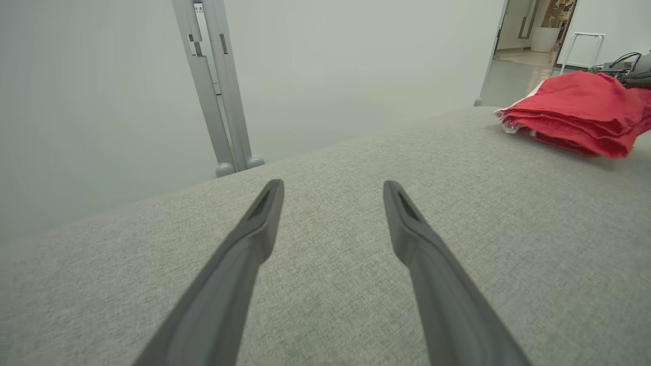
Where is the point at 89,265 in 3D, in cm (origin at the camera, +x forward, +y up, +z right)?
(16.9, -6.5, -16.7)

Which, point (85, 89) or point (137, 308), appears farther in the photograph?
point (85, 89)

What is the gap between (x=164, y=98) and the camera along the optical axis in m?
0.463

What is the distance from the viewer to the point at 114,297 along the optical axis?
14.6cm

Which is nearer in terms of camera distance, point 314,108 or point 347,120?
point 314,108

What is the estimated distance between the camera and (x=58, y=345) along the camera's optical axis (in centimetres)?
12.0

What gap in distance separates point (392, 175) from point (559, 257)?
14.2cm

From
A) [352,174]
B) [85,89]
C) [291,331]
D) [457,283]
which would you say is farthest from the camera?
[85,89]

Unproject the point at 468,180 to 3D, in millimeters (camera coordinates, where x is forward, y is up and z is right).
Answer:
(247, -6, 143)

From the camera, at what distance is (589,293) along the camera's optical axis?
0.460ft

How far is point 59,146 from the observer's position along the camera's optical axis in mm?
408

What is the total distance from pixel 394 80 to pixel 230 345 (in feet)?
2.523

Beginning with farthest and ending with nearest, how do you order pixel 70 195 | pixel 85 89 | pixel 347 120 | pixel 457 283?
pixel 347 120, pixel 70 195, pixel 85 89, pixel 457 283

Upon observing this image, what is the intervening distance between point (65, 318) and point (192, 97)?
43.9 cm

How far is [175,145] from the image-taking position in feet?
1.667

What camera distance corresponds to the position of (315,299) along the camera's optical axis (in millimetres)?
142

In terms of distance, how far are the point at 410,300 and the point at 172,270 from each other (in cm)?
15.2

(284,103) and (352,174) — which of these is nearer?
(352,174)

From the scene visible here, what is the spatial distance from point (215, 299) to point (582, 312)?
0.630ft

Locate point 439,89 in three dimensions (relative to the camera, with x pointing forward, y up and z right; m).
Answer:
(0.841, 0.291, 0.388)

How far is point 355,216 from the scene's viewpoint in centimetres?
20.3

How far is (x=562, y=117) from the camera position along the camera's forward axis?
293 mm

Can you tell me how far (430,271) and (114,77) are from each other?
553 millimetres
